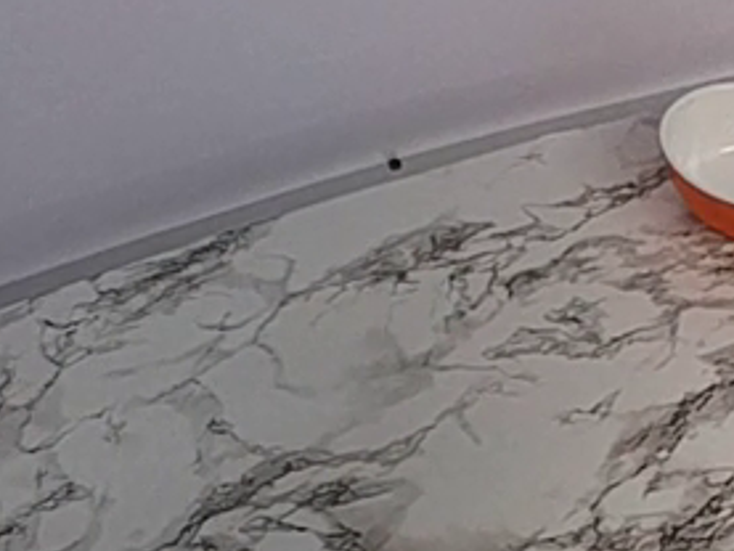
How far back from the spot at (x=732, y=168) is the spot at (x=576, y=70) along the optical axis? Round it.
About 9 centimeters further away.
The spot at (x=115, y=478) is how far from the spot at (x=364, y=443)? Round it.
I get 14 centimeters.
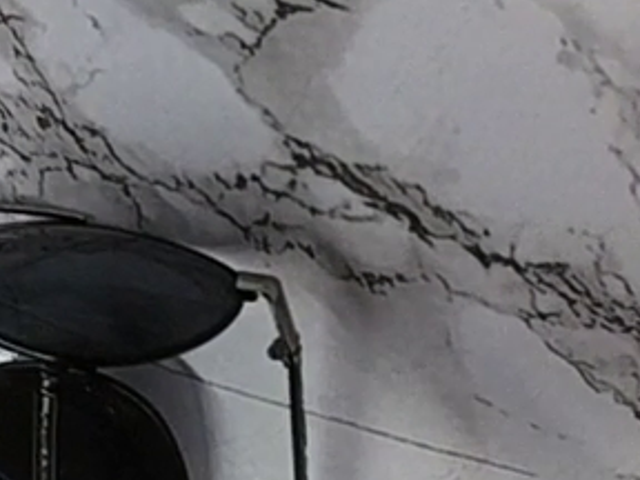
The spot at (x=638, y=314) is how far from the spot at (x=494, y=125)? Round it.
I get 5 centimeters.
